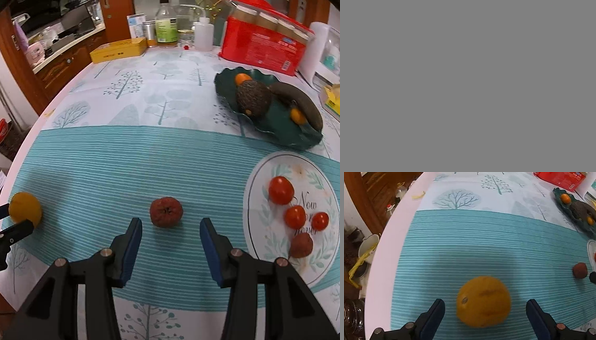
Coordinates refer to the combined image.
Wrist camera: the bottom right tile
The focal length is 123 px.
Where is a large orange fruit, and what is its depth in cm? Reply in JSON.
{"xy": [483, 302], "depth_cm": 10.3}
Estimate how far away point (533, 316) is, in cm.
9.3
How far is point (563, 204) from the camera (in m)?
0.310
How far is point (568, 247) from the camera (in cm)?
22.1
